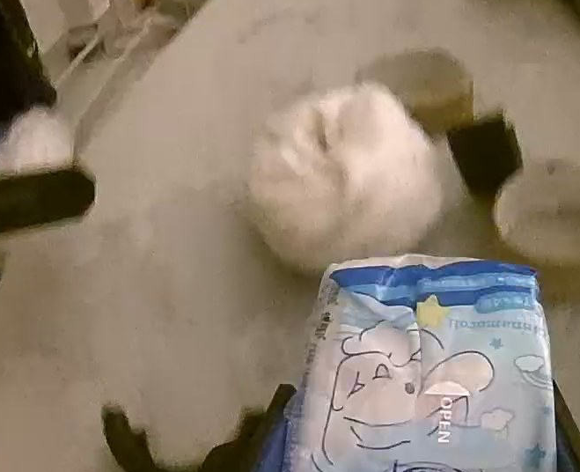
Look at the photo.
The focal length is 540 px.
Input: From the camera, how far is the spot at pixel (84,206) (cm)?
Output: 16.5
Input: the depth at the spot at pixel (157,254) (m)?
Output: 0.208
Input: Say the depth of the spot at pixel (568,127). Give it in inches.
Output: 8.2
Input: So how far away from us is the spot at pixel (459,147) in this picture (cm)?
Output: 17.1
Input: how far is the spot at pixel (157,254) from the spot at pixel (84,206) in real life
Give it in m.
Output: 0.049
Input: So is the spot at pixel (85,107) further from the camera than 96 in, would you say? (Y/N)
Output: N
